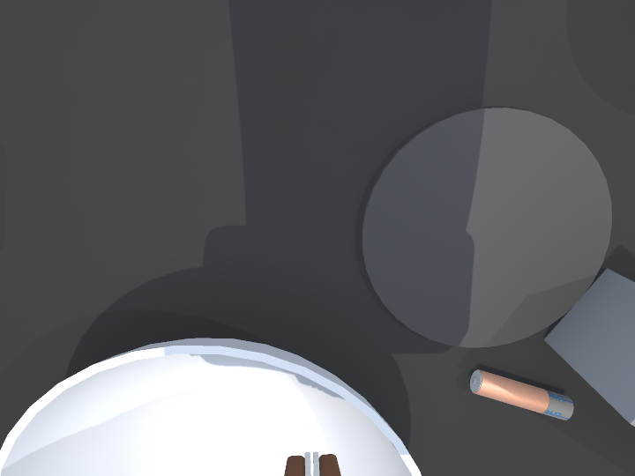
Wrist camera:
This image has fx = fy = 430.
Prompt: gripper axis vs the coaster at [486, 227]: inside 0.046 m?
Response: No

Prompt: How far should the end effector advance along its axis to be level with the coaster at [486, 227]? Use m. Just the number.
Response: 0.052

Prompt: Give me the side offset to the battery at [521, 395], measured from the fingertips. Use m. Just the number. Count left as positive.
Response: -0.092

Prompt: What's the hand-relative offset to the spot at [82, 41]? Use m. Just the number. Count left and down and forward as positive.
Response: 0.084, -0.139, 0.061

Prompt: Going 0.03 m along the direction the fingers point: short of the battery at [521, 395] still?
Response: Yes

Prompt: My fingers vs the spot at [114, 321]: how far apart, left to right? Use m. Just the number. Positive means left.
Response: 0.086

